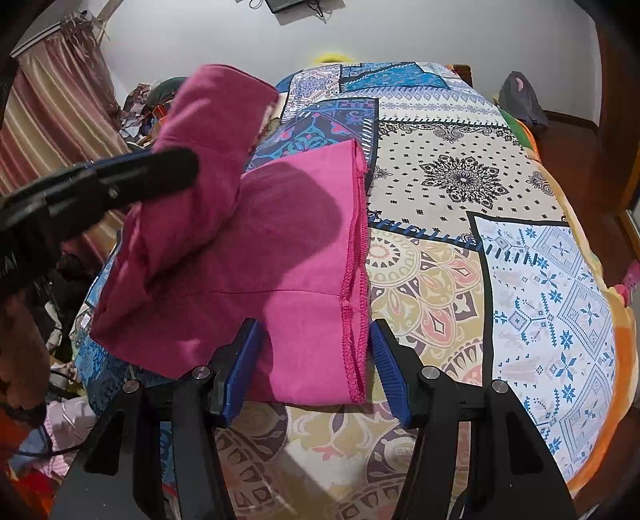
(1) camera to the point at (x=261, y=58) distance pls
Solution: 118.1 centimetres.
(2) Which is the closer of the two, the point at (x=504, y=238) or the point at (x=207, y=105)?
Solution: The point at (x=207, y=105).
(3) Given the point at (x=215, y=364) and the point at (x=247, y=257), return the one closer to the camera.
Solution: The point at (x=215, y=364).
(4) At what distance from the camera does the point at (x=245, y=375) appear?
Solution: 8.5 centimetres.
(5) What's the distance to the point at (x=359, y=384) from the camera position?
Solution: 9.9 centimetres.
